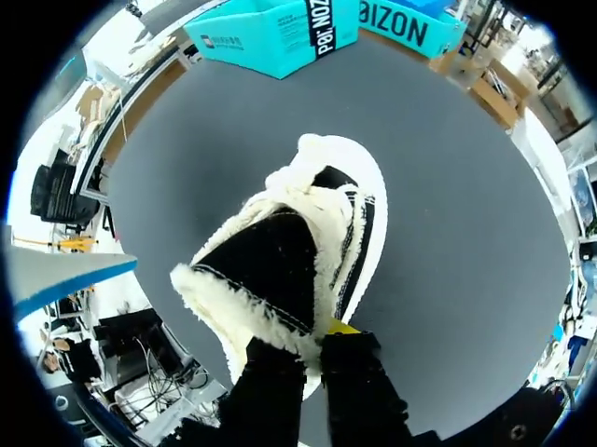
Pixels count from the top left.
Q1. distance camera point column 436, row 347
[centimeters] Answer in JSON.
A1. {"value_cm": 18.8}

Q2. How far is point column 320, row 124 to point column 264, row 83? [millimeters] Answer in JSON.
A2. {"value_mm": 152}

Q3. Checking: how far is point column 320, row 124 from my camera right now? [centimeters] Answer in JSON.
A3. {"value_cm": 23.7}

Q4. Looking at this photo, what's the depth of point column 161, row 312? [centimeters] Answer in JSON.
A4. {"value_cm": 23.7}

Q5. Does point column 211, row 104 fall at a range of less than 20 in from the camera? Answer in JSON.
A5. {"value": true}

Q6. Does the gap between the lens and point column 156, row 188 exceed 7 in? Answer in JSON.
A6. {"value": true}

